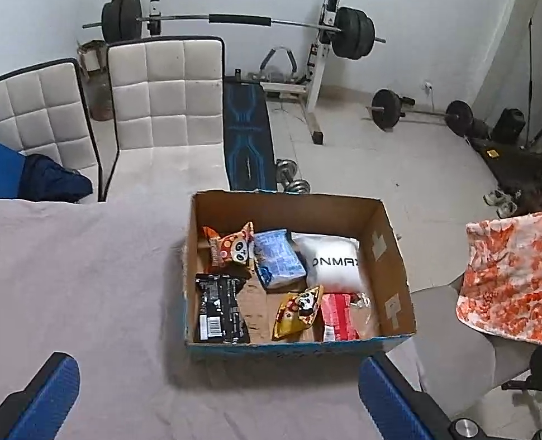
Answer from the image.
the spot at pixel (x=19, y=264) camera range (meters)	0.525
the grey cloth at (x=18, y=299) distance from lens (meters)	0.481
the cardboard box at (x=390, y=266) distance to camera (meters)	0.564
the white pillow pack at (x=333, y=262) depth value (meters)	0.566
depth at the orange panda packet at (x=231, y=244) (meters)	0.562
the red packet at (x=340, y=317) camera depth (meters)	0.535
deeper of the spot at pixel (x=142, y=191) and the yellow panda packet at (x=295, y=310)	spot at pixel (x=142, y=191)
